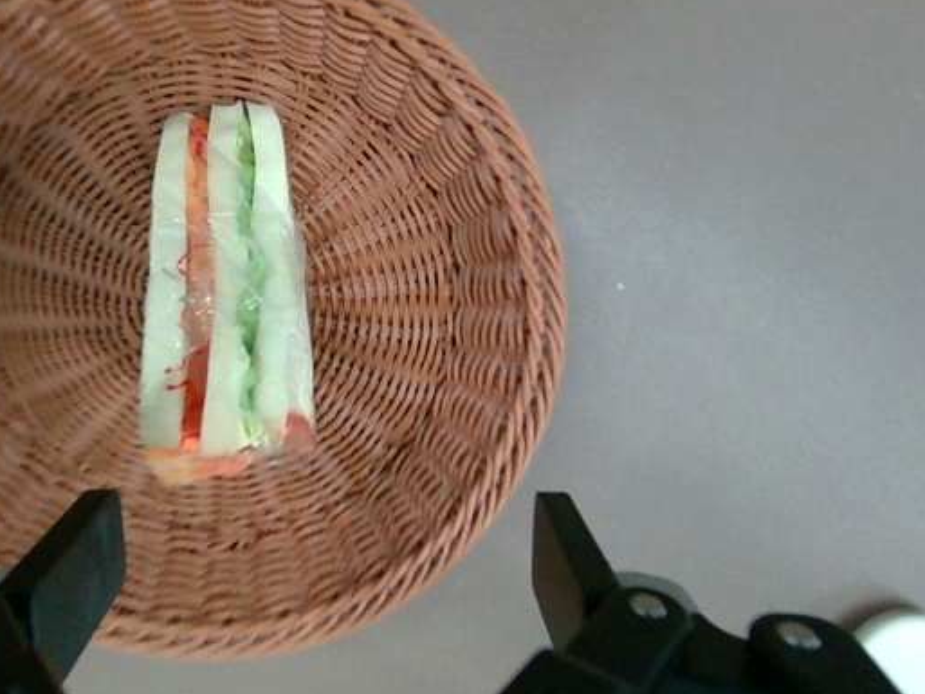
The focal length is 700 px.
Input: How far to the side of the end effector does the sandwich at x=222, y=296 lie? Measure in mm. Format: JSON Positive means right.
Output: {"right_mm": -41}
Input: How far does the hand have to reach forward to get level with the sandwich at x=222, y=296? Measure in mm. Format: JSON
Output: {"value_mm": 72}
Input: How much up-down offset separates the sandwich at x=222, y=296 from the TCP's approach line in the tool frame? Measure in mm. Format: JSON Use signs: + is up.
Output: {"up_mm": 35}
